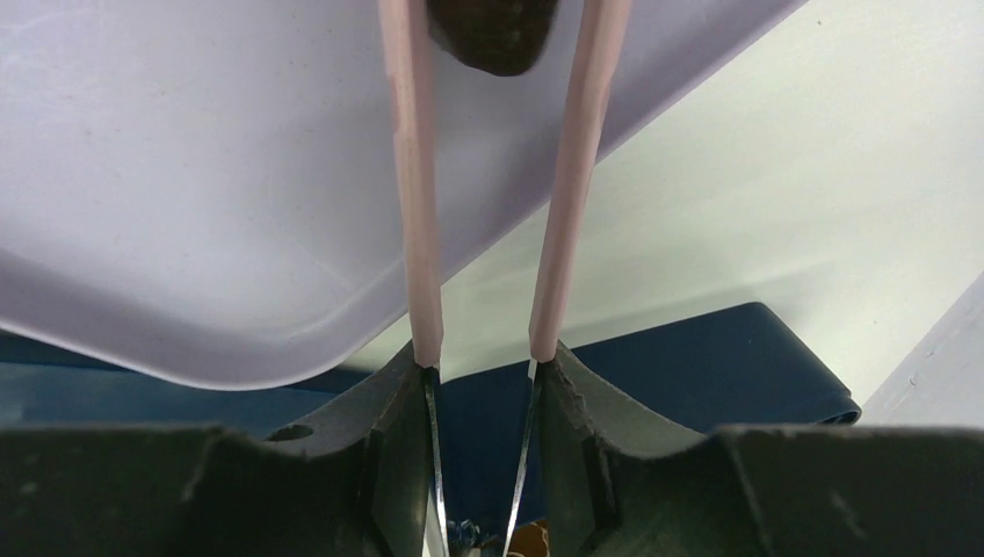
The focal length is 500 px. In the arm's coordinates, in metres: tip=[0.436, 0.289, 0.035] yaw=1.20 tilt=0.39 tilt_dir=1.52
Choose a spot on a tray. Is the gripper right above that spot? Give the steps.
Tray: at (203, 266)
Spot straight below the gripper: (460, 290)
Offset right in the image ≈ -0.066 m
Offset up in the image ≈ 0.032 m
Image right, in the arm's axes = (cos(yaw), sin(yaw)) = (cos(1.20), sin(1.20)) = (0.362, 0.932)
Image up, in the arm's axes = (-sin(yaw), cos(yaw)) = (-0.932, 0.362)
Move = offset right · image right + offset up · image up = -0.066 · (0.362, 0.932) + 0.032 · (-0.932, 0.362) = (-0.054, -0.050) m
Target = tip + move = (0.436, 0.289) + (-0.054, -0.050) = (0.382, 0.239) m
Distance to move = √((-0.054)² + (-0.050)²) = 0.074 m
Lined up (within 0.02 m)? 0.074 ≥ 0.02, so no
